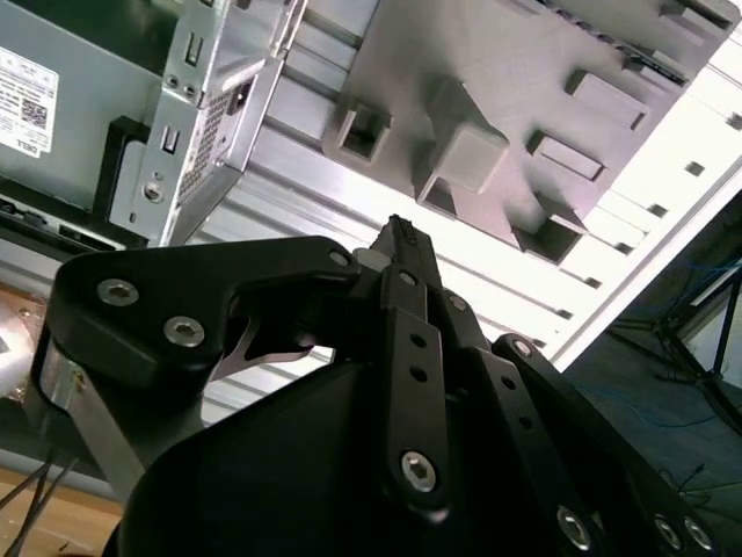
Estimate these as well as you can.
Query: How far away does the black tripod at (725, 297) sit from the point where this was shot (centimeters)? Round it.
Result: About 120 cm
